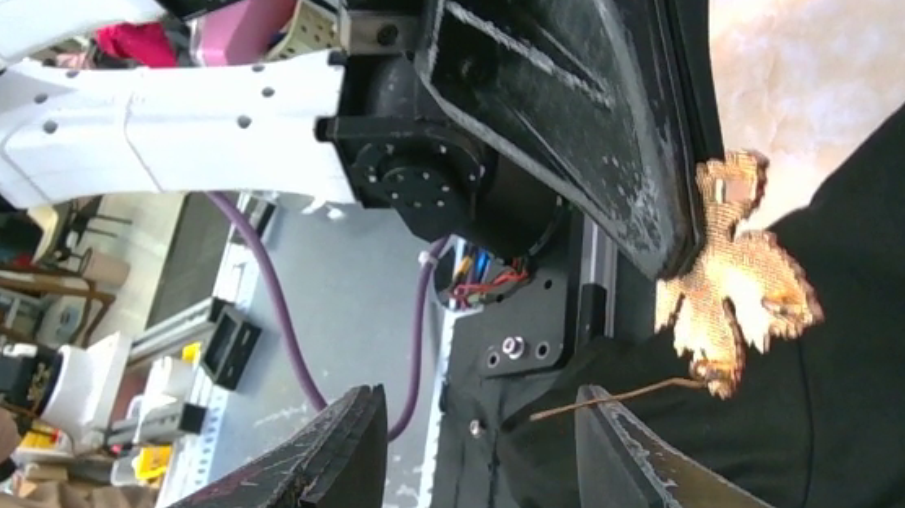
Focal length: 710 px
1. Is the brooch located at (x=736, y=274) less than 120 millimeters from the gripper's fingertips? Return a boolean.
true
